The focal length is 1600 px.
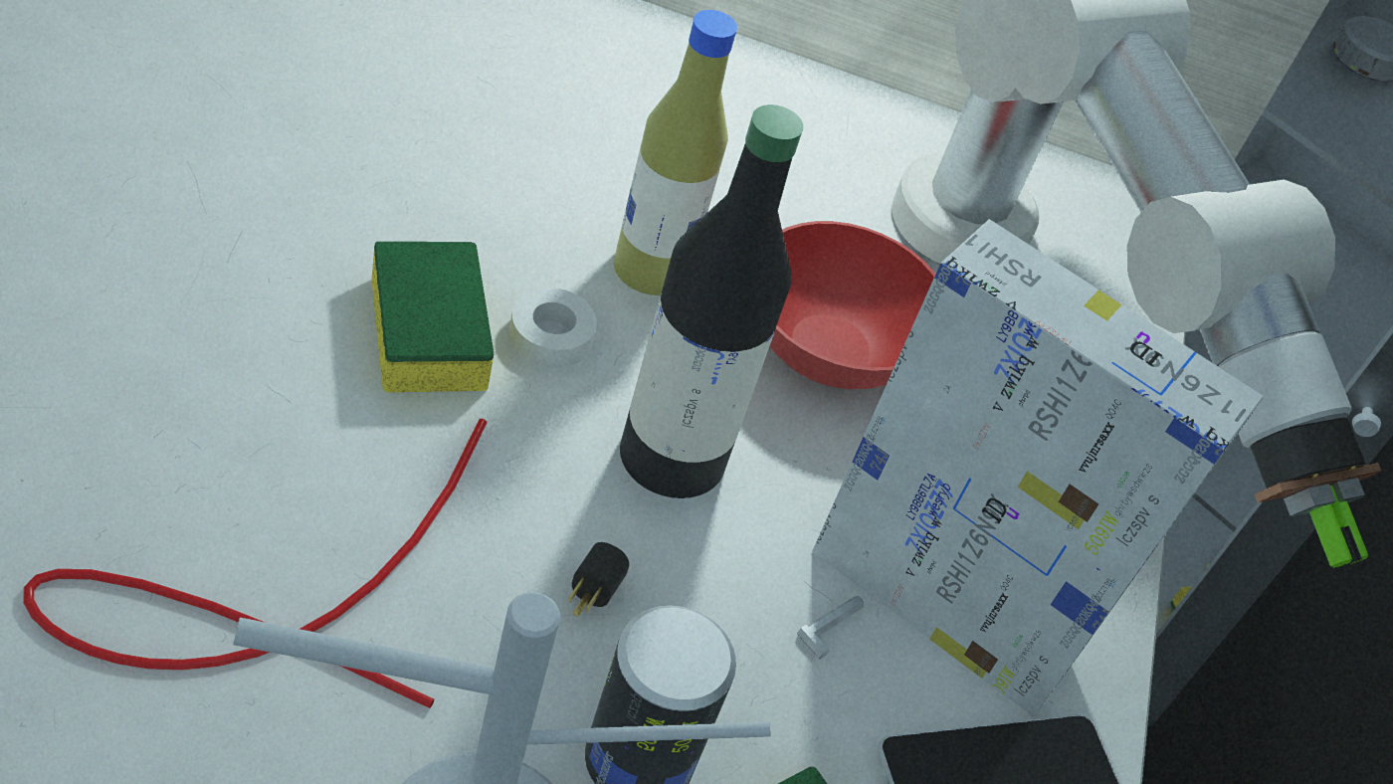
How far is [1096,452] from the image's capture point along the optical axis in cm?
88.7

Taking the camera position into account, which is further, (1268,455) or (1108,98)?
(1108,98)

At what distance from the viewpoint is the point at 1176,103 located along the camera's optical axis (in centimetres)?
108.8

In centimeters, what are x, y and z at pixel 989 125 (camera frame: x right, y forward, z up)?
(22.7, 123.7, 20.6)

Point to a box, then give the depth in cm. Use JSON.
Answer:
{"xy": [1025, 463], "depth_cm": 92.4}

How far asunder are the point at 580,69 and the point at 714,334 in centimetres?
49.2

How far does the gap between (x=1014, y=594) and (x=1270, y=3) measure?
611mm

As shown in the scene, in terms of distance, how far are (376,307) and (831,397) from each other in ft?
1.109

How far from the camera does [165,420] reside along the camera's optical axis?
3.436 feet

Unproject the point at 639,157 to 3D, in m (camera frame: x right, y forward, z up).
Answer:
(-0.041, 1.151, 0.169)

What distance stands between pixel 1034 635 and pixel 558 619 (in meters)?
0.389

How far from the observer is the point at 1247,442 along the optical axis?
1.042m

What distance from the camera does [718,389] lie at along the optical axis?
1.011 m

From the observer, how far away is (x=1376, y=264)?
2.061 m

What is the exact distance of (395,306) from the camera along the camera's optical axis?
110.3 cm

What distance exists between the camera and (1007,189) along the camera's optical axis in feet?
4.191

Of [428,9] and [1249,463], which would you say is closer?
[428,9]

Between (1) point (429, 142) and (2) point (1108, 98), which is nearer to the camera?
(2) point (1108, 98)
